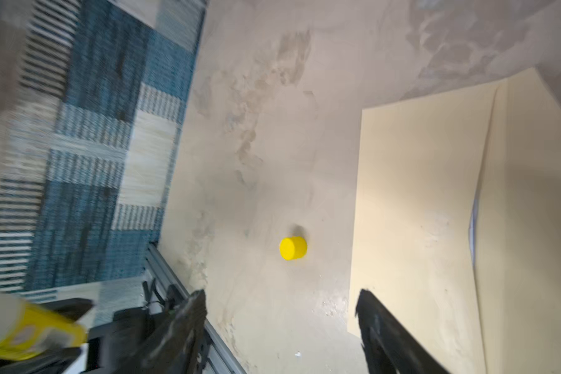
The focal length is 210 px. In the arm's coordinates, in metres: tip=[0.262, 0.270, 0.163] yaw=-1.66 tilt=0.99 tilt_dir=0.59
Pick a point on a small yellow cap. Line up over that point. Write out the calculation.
Small yellow cap: at (294, 246)
Where the gripper would land: (386, 270)
Gap right in the picture: about -0.093 m
Gap up in the picture: about 0.020 m
Picture right, in the arm's axes = (cos(yaw), sin(yaw)) = (cos(-1.66), sin(-1.66)) = (-0.089, -0.996)
Picture up, in the arm's axes = (-sin(yaw), cos(yaw)) = (0.996, -0.089)
Move = gap right * picture right + gap up * picture up = -0.093 * (-0.089, -0.996) + 0.020 * (0.996, -0.089) = (0.028, 0.091) m
New position = tip + move = (0.262, 0.270) + (0.028, 0.091) = (0.290, 0.361) m
Length of the move = sqrt(0.028^2 + 0.091^2) = 0.095 m
Already lined up (within 0.02 m)? 0.095 >= 0.02, so no
